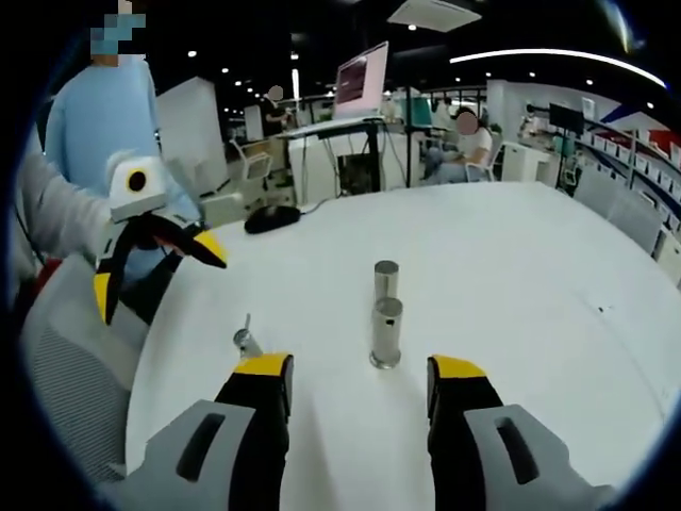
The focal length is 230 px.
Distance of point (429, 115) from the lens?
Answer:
roughly 52.2 inches
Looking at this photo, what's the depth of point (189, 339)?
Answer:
roughly 7.6 inches
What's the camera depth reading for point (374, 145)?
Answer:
roughly 28.2 inches
